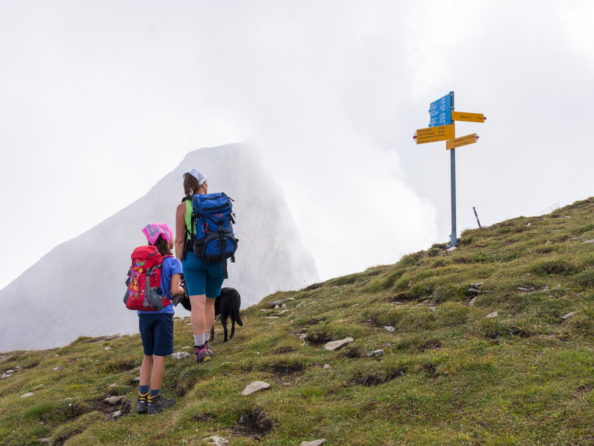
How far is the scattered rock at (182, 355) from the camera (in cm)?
743.4
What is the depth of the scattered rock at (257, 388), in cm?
478.1
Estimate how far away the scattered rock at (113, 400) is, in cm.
598.0
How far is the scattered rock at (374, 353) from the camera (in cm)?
516.8
